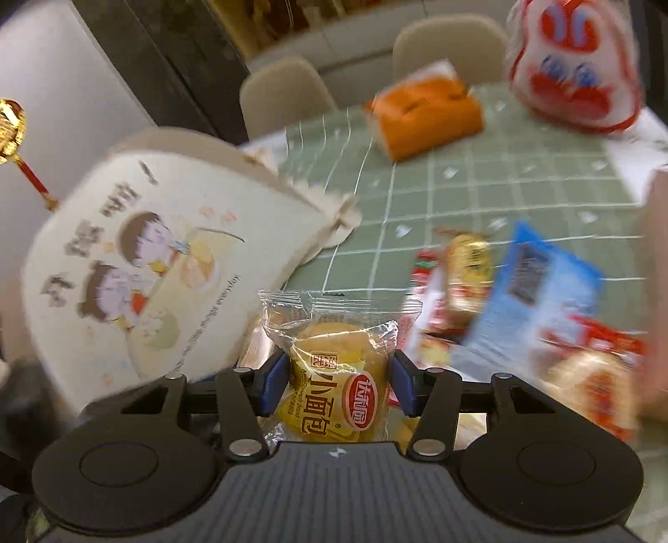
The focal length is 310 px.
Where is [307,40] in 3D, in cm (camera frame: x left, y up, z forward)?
(12.6, 100.8, 100.9)

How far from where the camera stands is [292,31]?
112.0cm

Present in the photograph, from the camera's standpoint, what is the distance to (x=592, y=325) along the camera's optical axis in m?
0.169

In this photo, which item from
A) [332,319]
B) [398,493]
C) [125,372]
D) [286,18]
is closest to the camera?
[398,493]

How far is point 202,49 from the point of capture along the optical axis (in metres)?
1.155

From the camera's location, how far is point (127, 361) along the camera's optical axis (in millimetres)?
233

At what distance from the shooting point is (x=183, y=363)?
0.260m

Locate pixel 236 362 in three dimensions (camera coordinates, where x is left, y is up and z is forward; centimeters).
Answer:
(10.2, -8.0, 29.5)

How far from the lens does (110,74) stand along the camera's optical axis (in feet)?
3.853

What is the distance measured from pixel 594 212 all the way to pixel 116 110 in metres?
2.136

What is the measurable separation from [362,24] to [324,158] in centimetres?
90.3

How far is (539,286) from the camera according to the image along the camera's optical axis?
0.187 meters

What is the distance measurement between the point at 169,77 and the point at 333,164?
60.79 inches

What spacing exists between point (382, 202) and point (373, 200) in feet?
0.047

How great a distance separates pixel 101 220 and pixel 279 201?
0.197 metres

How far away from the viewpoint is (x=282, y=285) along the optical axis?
33.4cm

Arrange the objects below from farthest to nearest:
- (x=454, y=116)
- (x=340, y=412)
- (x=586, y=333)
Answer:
(x=454, y=116) > (x=586, y=333) > (x=340, y=412)

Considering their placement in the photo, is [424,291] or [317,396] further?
[424,291]

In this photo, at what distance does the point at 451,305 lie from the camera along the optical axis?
0.690ft

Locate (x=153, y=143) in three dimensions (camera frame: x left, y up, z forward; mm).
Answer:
(217, 162, 292)

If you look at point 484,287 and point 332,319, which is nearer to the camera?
point 332,319

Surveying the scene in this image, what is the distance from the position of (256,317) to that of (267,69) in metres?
1.197
